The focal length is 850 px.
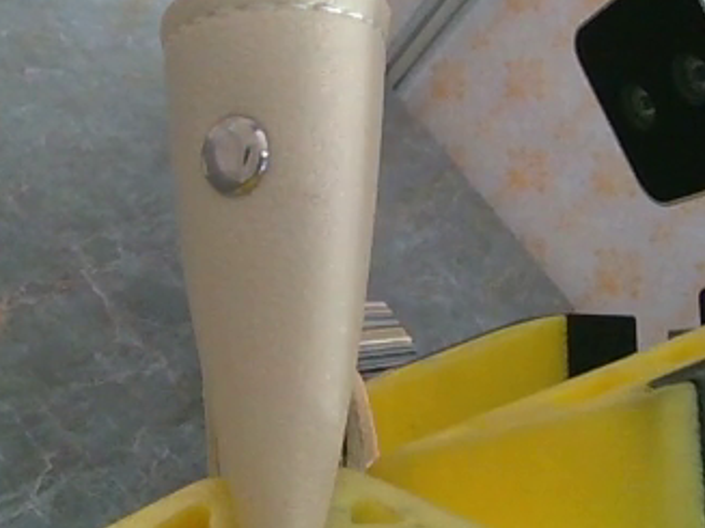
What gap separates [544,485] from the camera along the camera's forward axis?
0.089 m

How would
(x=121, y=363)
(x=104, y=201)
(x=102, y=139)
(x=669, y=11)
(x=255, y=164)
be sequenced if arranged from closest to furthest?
(x=255, y=164)
(x=669, y=11)
(x=121, y=363)
(x=104, y=201)
(x=102, y=139)

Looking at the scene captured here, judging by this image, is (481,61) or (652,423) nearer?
(652,423)

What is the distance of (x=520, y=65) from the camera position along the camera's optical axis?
0.894 metres

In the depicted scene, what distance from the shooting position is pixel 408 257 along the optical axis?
0.654m

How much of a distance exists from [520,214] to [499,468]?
0.819 metres

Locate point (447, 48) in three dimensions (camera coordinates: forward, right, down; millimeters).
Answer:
(952, 106, -243)

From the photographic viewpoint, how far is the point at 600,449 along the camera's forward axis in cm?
8.7

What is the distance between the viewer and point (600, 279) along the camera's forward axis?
2.744 ft

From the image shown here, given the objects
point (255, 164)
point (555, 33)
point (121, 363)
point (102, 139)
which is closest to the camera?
point (255, 164)

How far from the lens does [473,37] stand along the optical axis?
0.931 metres

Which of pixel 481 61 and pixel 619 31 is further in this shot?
pixel 481 61

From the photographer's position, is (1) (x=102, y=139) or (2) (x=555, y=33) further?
(2) (x=555, y=33)

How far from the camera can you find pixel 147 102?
57.6 centimetres

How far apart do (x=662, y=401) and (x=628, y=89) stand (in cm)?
9.5

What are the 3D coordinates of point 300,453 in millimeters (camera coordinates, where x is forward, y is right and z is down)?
(70, -4, 15)

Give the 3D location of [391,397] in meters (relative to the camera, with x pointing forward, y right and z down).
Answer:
(0.168, 0.007, 0.026)

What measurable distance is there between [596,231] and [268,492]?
0.808 meters

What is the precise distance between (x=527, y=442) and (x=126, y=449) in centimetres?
30.3

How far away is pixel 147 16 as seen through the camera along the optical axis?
26.40 inches

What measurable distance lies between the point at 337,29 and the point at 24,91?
0.474m

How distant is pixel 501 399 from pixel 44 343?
0.859ft

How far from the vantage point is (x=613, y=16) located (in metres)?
0.159
